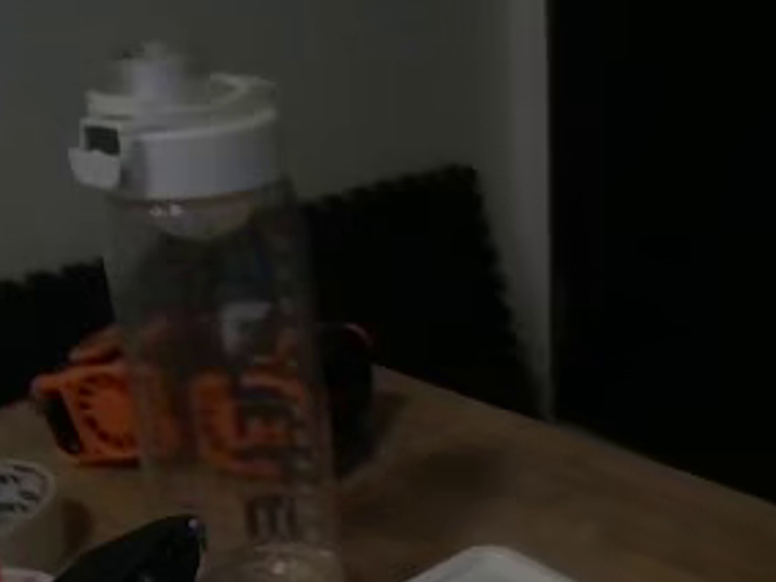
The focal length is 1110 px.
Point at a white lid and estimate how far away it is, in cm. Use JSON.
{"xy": [176, 135], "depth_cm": 38.1}
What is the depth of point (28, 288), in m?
0.83
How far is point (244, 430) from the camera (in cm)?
42.1
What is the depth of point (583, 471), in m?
0.63
